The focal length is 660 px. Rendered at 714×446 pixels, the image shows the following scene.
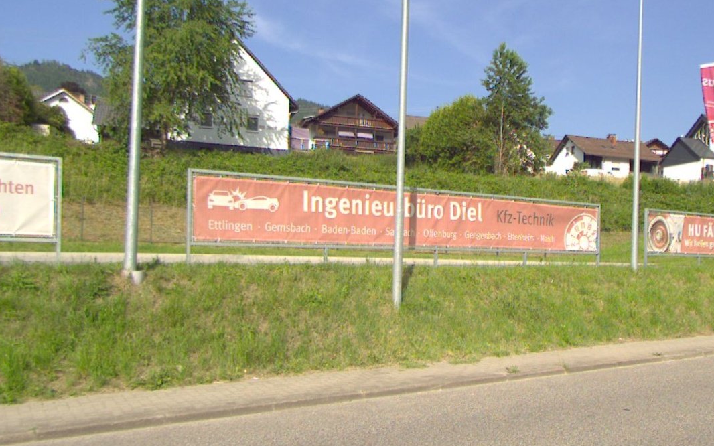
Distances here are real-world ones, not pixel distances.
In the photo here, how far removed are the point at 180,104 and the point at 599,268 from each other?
44678 mm

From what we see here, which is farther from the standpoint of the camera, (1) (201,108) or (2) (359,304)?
(1) (201,108)

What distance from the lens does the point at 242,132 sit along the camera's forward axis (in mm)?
53295

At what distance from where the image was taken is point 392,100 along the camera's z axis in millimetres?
9407

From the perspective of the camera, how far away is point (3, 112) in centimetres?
4551

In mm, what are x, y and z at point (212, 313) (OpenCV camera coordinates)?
(-1749, 1059, 8159)

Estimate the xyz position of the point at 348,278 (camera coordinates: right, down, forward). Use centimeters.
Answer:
(-10, 77, 953)

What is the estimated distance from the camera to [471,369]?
7.87 meters

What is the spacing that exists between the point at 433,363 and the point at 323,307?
5.43 ft

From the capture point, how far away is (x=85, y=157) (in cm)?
4213

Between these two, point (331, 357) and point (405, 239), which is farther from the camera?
point (405, 239)

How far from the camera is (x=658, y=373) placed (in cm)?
797

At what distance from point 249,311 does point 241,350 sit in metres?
0.70

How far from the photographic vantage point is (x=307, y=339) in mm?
8390

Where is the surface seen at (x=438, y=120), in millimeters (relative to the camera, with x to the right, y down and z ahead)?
(7918, -9461, 63316)

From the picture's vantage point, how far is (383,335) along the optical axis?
8.80 meters

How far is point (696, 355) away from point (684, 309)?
9.97 feet

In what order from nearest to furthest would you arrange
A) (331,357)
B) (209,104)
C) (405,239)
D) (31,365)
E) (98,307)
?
(31,365), (98,307), (331,357), (405,239), (209,104)

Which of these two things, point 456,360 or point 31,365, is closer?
point 31,365

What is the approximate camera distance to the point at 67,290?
7.76m

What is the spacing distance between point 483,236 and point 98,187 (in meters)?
32.1

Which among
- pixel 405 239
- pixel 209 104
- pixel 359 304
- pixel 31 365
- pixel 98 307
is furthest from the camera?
pixel 209 104

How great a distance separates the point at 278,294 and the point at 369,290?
141 cm
